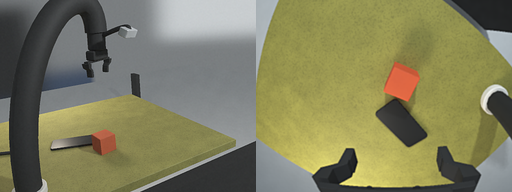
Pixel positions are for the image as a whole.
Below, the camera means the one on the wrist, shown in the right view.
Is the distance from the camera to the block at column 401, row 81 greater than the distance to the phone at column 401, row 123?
no
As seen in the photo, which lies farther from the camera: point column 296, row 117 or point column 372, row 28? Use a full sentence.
For point column 296, row 117 versus point column 372, row 28, the deeper object is point column 296, row 117.
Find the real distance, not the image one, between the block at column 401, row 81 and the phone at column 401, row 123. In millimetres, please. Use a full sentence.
A straight line from the block at column 401, row 81 to the phone at column 401, row 123 would be 149 mm long.
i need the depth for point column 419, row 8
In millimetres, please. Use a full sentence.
The range from the camera to point column 419, row 8 is 324 mm.
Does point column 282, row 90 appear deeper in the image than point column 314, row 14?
yes
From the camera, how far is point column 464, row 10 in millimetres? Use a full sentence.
From where the picture was taken, point column 464, row 10 is about 972 mm away.
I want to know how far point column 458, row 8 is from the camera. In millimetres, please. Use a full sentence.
The estimated depth of point column 458, row 8 from the camera is 979 mm.
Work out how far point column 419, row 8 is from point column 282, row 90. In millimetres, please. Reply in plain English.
Straight-line distance, point column 419, row 8 to point column 282, row 90: 452 mm.
